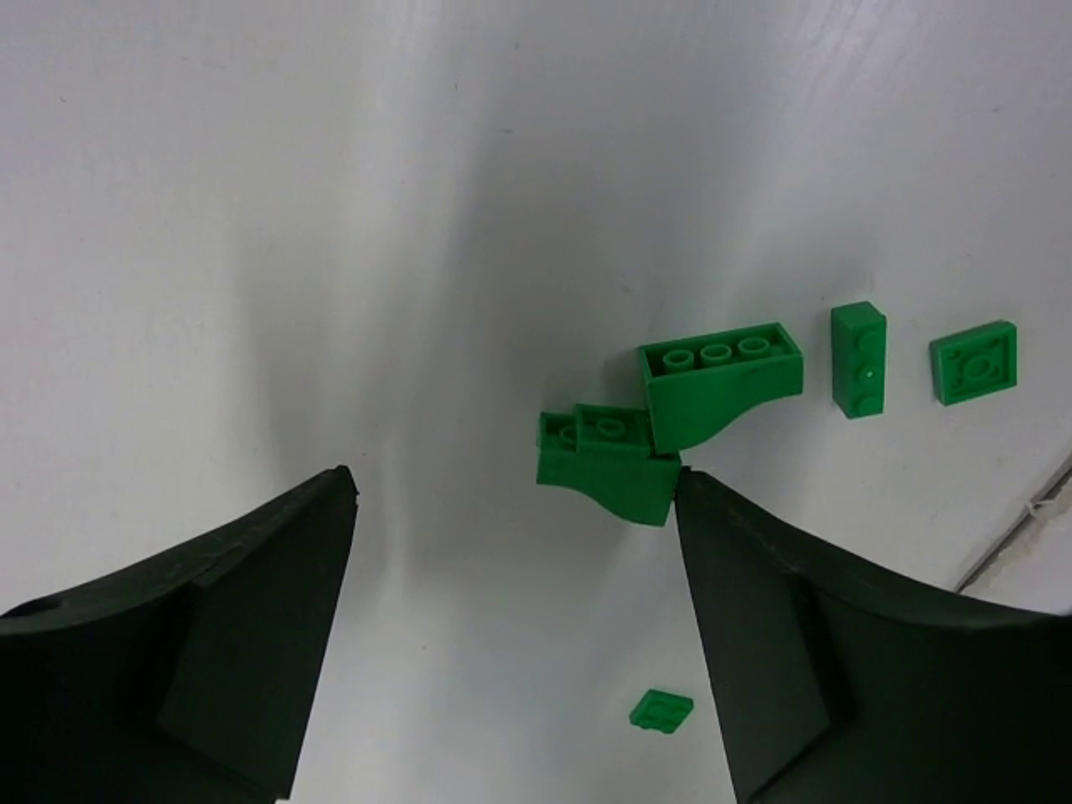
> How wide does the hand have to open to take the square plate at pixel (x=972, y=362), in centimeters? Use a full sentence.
The breadth of the square plate at pixel (x=972, y=362) is about 1.7 cm.
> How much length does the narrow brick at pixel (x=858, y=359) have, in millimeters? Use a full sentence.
The real-world length of the narrow brick at pixel (x=858, y=359) comes to approximately 25 mm.
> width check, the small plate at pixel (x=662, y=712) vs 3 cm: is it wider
No.
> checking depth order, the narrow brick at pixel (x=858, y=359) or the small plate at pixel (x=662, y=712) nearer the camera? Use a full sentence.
Of the narrow brick at pixel (x=858, y=359) and the small plate at pixel (x=662, y=712), the lower depth value goes to the narrow brick.
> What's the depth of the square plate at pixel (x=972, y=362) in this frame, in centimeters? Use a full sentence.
In this image, the depth of the square plate at pixel (x=972, y=362) is roughly 14.4 cm.
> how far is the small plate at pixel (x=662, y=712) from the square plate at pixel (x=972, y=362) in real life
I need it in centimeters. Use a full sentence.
The vector from the square plate at pixel (x=972, y=362) to the small plate at pixel (x=662, y=712) has a length of 14.1 cm.
